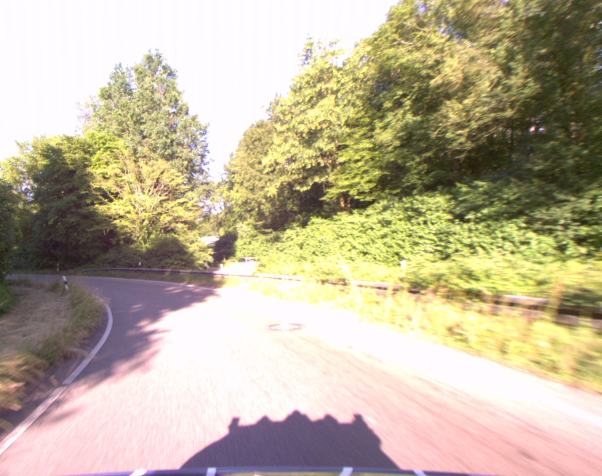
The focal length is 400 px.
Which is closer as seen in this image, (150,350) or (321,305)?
(150,350)

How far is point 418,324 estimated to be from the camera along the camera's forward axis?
320 inches

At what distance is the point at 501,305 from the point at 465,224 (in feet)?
68.0

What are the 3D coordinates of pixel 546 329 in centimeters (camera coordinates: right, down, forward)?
(321, 129, 631)

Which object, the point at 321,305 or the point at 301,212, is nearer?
the point at 321,305

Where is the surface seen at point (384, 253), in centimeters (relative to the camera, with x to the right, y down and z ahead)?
(533, 116, 2990)

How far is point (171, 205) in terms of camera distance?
3751 centimetres

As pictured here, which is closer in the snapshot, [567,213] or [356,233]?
[567,213]

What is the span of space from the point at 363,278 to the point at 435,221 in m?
18.1

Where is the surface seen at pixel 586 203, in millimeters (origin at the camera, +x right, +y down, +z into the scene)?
(11550, -1330, 20298)

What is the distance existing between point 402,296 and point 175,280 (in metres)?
18.2

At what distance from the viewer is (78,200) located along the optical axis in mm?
36536

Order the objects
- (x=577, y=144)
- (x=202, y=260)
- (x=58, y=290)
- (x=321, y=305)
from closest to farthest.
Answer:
(x=321, y=305) → (x=58, y=290) → (x=577, y=144) → (x=202, y=260)

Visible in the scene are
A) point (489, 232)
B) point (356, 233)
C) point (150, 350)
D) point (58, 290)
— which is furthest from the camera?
point (356, 233)

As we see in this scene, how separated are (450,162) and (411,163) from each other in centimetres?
620

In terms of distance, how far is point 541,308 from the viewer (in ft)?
22.4

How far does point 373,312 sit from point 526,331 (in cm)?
374

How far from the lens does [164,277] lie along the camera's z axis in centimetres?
2610

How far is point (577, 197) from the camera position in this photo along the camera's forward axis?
73.3 ft

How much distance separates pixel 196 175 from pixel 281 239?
41.6 ft

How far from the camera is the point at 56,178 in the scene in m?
42.1

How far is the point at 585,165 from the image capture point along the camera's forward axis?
21.4 m

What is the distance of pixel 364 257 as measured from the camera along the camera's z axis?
3167 centimetres
